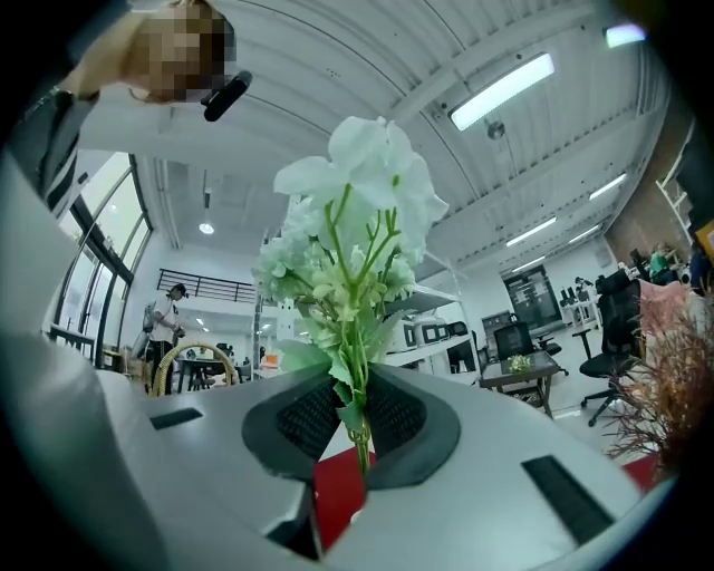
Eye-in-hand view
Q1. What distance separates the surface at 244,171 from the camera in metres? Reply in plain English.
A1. The z-distance from the camera to the surface at 244,171 is 1.45 meters.

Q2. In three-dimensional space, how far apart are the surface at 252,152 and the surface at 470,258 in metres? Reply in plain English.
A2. The surface at 252,152 and the surface at 470,258 sit about 4.88 meters from each other.

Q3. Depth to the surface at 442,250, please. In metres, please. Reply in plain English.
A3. The range from the camera to the surface at 442,250 is 3.62 meters.

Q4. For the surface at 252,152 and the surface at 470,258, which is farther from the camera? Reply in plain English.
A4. Of the surface at 252,152 and the surface at 470,258, the camera is farther from the surface at 470,258.

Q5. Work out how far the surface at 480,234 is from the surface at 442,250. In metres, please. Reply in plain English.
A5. distance from the surface at 480,234 to the surface at 442,250 is roughly 0.92 meters

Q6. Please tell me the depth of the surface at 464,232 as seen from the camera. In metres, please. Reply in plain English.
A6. The depth of the surface at 464,232 is 3.05 meters.

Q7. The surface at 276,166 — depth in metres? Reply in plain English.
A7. The distance between the lens and the surface at 276,166 is 1.50 meters.

